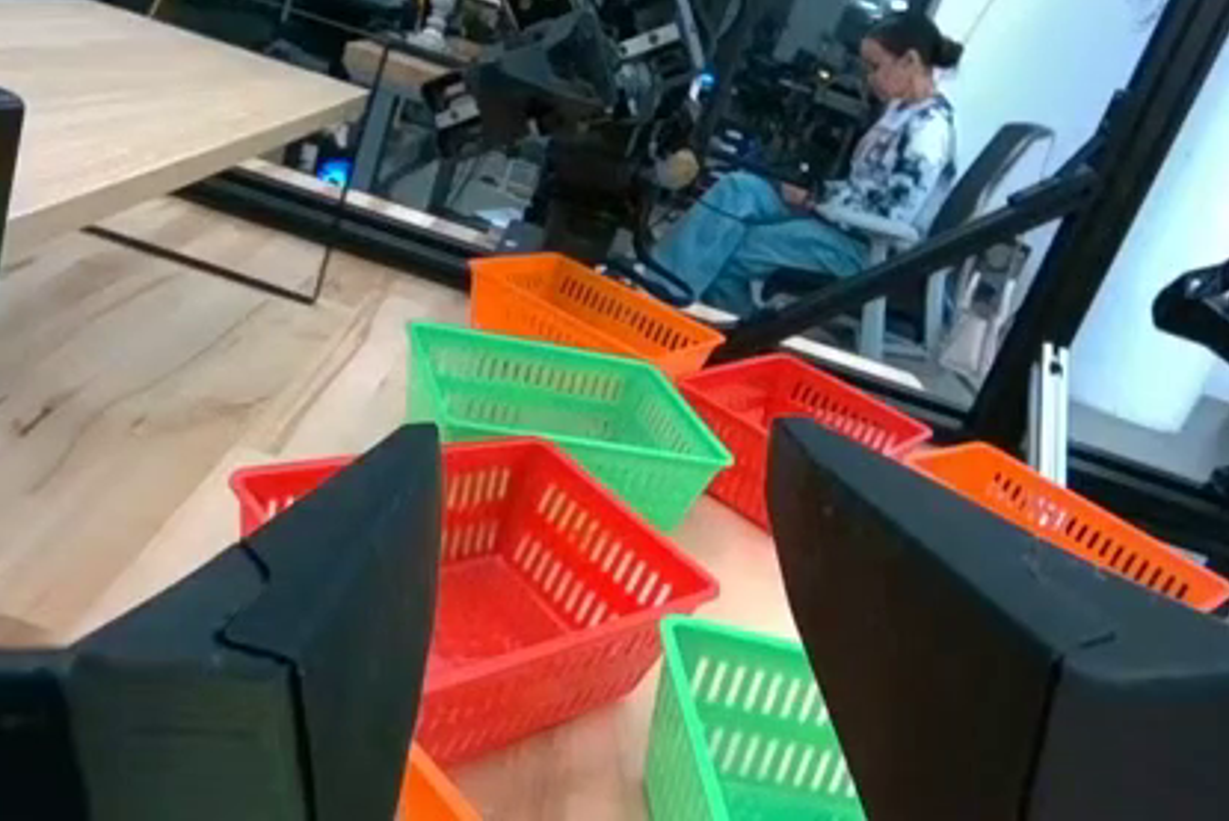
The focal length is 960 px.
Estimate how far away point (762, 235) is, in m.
3.033
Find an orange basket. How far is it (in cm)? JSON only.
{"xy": [969, 466], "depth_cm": 65.5}
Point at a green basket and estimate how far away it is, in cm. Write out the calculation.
Location: (496, 386)
Opposite edges: (413, 345), (719, 473)
Size in the image = √((719 − 413)² + (473 − 345)²) = 332 px
Actual size ≈ 17.6 cm
Depth = focal length × actual size ÷ size in the image = 960 × 17.6 ÷ 332 = 50.9 cm
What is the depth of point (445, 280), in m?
0.798
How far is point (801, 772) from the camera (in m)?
0.351
